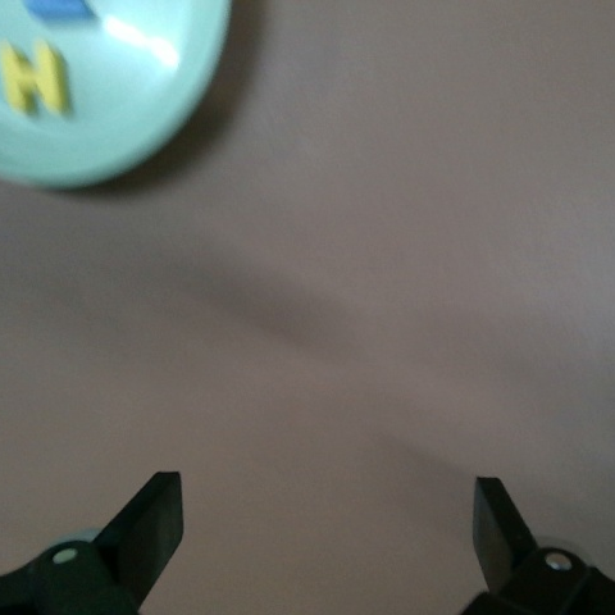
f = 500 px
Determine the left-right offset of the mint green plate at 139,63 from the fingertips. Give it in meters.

Something like 0.106 meters left.

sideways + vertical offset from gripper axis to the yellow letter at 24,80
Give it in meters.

Move the gripper 0.167 meters left and 0.176 meters up.

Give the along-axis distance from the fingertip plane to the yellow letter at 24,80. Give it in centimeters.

Looks like 11.2 centimeters.

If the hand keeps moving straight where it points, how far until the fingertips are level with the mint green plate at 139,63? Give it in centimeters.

11.0 centimeters.

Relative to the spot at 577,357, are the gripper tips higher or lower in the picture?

The gripper tips are lower in the picture.

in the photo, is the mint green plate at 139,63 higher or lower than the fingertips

In the photo, the mint green plate at 139,63 appears higher than the fingertips.

